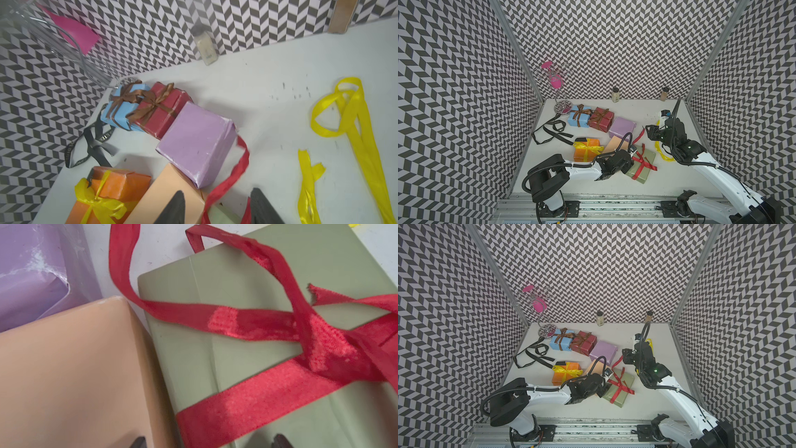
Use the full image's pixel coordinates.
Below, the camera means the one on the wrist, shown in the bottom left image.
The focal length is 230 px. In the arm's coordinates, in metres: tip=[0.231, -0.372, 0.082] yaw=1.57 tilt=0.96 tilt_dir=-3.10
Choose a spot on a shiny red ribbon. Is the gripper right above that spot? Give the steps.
Shiny red ribbon: at (244, 403)
Where the gripper would land: (192, 437)
Offset right in the picture: about 0.022 m
Offset up in the picture: about 0.012 m
Picture right, in the arm's axes = (cos(yaw), sin(yaw)) = (cos(1.57), sin(1.57)) = (0.001, 1.000)
Picture up, in the arm's axes = (-sin(yaw), cos(yaw)) = (-1.000, 0.001)
Move = offset right * picture right + offset up * picture up = 0.022 * (0.001, 1.000) + 0.012 * (-1.000, 0.001) = (-0.012, 0.022) m
New position = tip + move = (0.231, -0.372) + (-0.012, 0.022) = (0.219, -0.350) m
Length of the move = sqrt((-0.012)^2 + 0.022^2) = 0.025 m
Lined up (within 0.02 m)? 0.025 >= 0.02, so no
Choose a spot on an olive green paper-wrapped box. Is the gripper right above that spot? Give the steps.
Olive green paper-wrapped box: at (241, 267)
Where the gripper would land: (192, 437)
Offset right in the picture: about 0.028 m
Offset up in the picture: about 0.079 m
Picture right, in the arm's axes = (cos(yaw), sin(yaw)) = (cos(1.57), sin(1.57)) = (0.001, 1.000)
Picture up, in the arm's axes = (-sin(yaw), cos(yaw)) = (-1.000, 0.001)
Move = offset right * picture right + offset up * picture up = 0.028 * (0.001, 1.000) + 0.079 * (-1.000, 0.001) = (-0.079, 0.028) m
New position = tip + move = (0.231, -0.372) + (-0.079, 0.028) = (0.152, -0.344) m
Length of the move = sqrt((-0.079)^2 + 0.028^2) = 0.084 m
Lined up (within 0.02 m)? 0.084 >= 0.02, so no
